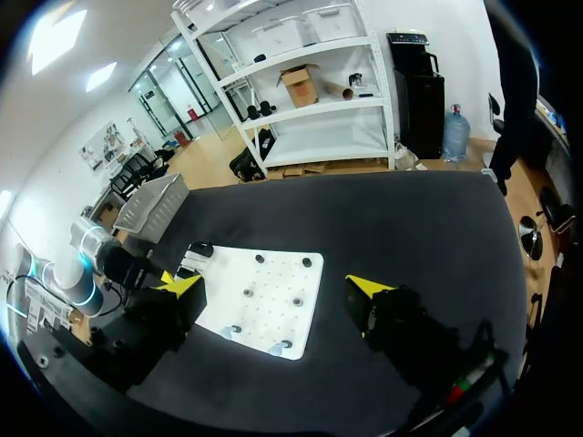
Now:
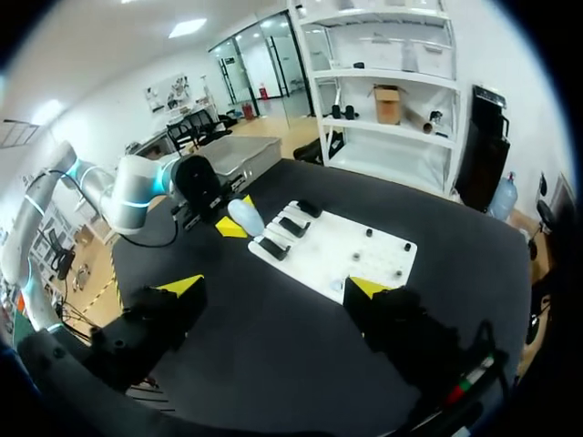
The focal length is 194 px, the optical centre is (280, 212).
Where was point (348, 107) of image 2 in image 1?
[262, 104]
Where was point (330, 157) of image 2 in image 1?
[263, 158]
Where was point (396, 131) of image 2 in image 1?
[317, 109]
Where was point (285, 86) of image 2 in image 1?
[206, 101]
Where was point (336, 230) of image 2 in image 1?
[228, 266]
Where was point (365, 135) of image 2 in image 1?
[291, 123]
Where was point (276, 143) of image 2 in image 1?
[176, 180]
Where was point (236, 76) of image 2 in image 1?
[160, 107]
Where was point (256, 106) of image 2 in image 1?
[187, 131]
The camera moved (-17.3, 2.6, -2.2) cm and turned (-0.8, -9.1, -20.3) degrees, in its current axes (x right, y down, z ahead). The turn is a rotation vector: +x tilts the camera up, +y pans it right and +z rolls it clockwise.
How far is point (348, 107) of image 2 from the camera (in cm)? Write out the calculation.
Match in image 1: (262, 104)
Lens distortion: too large to triangulate
Depth by eye ≈ 128.5 cm
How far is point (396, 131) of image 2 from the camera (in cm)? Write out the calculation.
Match in image 1: (317, 109)
Lens distortion: too large to triangulate
Depth by eye ≈ 108.4 cm
